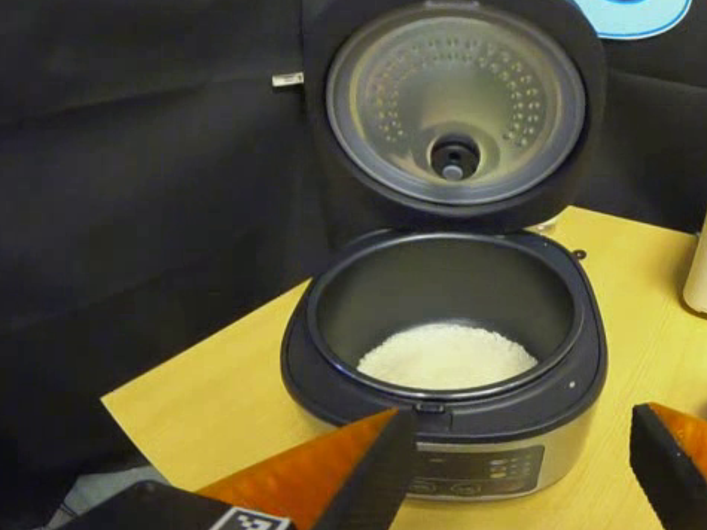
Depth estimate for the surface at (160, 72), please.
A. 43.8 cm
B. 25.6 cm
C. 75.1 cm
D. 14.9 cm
C
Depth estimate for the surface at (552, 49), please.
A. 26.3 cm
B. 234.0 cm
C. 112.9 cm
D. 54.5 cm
A
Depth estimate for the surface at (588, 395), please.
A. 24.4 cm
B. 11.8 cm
A
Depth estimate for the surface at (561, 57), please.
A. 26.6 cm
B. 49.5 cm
A
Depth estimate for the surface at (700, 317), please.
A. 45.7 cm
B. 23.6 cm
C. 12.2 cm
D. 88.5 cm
A
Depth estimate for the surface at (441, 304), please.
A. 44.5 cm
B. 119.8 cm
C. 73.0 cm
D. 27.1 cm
A
